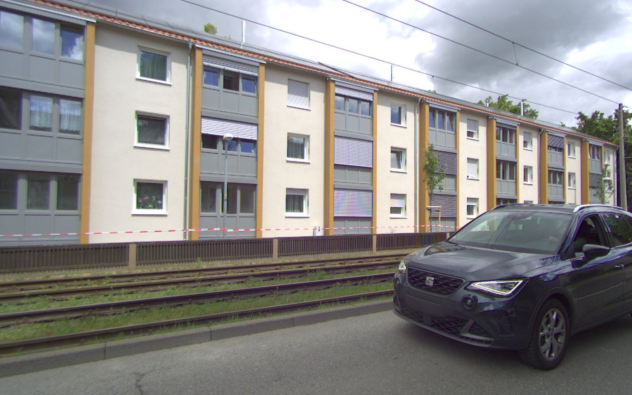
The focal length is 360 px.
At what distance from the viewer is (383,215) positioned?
67.9 feet

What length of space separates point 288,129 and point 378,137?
5756 millimetres

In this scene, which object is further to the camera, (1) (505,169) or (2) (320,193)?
(1) (505,169)

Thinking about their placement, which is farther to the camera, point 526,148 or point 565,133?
point 565,133

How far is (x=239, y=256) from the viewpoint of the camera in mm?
10783

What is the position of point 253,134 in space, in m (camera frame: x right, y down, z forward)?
(-2.86, -2.75, 16.37)

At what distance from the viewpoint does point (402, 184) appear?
21.5 m

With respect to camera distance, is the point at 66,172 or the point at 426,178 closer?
the point at 66,172

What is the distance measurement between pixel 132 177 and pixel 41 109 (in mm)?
3631

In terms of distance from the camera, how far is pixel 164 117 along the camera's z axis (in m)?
15.3

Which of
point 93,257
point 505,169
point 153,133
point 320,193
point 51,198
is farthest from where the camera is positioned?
point 505,169

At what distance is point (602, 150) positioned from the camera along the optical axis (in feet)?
116

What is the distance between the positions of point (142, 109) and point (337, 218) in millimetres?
10175

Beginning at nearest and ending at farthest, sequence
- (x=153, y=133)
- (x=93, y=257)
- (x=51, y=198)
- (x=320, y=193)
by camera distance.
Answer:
(x=93, y=257), (x=51, y=198), (x=153, y=133), (x=320, y=193)

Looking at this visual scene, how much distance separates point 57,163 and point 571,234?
14971 mm

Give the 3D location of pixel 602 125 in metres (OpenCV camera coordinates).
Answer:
(31.48, -7.58, 38.79)

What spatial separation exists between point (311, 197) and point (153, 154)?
758 centimetres

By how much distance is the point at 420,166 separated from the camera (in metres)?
22.0

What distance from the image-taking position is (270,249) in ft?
36.8

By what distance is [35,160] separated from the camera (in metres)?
12.5

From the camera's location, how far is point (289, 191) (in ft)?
59.1

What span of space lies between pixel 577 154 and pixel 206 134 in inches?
1289

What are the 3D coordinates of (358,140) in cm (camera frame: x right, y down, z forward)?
(227, -298, 1932)
